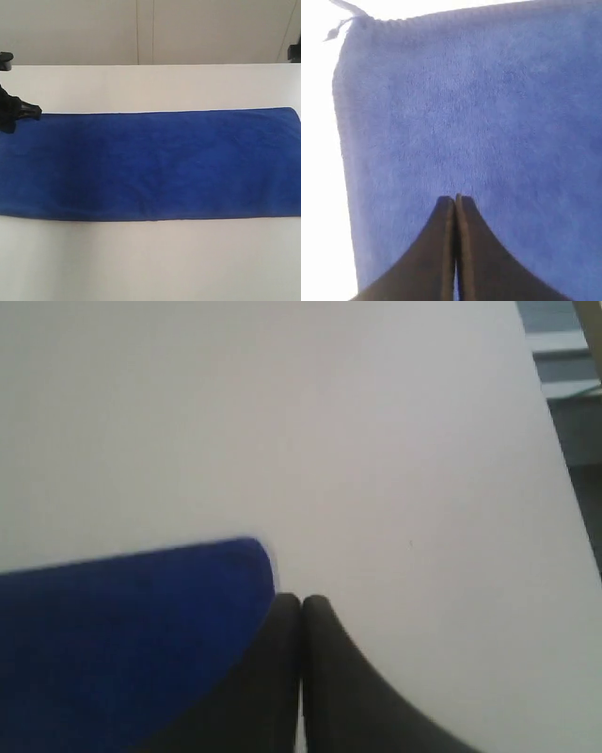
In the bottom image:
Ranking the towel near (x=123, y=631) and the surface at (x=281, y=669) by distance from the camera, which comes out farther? The towel near (x=123, y=631) is farther.
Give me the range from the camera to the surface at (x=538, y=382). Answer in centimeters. 31.4 centimeters from the camera.
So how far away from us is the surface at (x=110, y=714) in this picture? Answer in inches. 9.1 inches.
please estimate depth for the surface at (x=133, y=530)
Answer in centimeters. The depth is 25.9 centimeters.
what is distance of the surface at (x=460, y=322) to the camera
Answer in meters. About 0.323 meters from the camera.
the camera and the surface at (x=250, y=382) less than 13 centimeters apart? no
